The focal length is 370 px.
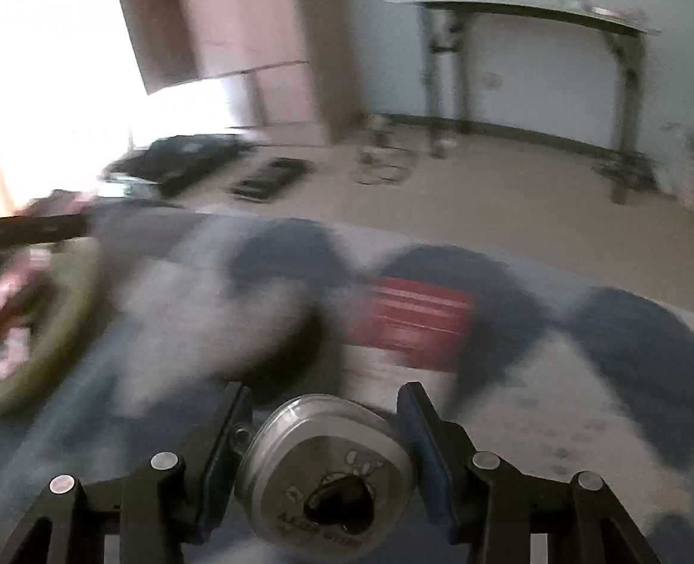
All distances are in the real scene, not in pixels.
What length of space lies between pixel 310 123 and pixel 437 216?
901mm

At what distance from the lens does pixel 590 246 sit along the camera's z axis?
991mm

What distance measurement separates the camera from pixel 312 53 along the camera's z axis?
1472 mm

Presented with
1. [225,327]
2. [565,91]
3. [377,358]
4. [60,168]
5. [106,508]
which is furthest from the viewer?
[60,168]

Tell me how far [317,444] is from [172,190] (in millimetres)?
1801

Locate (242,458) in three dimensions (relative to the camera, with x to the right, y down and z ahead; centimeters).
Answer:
(-2.7, 4.7, 8.7)

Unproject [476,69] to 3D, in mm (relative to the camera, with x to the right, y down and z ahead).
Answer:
(639, -1031, 1503)

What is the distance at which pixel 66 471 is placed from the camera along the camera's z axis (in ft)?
0.618

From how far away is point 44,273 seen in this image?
0.314m

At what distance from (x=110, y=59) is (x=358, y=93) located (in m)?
1.524

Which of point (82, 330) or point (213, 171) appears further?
point (213, 171)

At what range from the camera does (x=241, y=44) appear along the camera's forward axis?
5.038ft

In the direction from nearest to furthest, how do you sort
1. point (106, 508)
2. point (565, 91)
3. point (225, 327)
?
point (106, 508) < point (225, 327) < point (565, 91)

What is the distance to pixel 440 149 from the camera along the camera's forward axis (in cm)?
158.5

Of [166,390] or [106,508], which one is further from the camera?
[166,390]

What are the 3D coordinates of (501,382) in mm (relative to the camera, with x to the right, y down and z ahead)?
(89, 56, 194)

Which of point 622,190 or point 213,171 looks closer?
point 622,190

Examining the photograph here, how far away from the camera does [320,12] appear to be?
4.642 ft

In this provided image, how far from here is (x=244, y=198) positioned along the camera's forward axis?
1447 millimetres

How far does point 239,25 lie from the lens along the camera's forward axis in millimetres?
1459

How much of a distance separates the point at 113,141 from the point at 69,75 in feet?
1.780

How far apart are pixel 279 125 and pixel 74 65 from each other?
1322 millimetres

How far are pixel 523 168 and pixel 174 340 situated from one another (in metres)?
1.524
